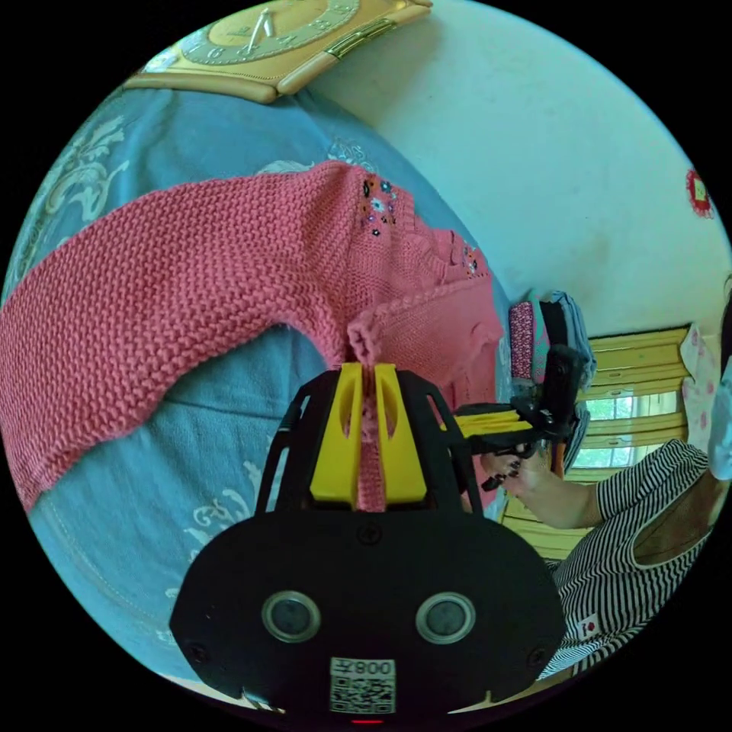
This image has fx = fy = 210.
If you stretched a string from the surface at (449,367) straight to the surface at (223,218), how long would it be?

About 15.4 inches.

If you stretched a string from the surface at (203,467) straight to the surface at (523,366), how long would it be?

About 48.9 inches.

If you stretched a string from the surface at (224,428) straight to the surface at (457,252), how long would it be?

About 24.5 inches.

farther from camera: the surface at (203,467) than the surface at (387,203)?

No

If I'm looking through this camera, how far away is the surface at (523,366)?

It's roughly 36.8 inches from the lens.

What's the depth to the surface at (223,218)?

The surface at (223,218) sits about 5.6 inches away.

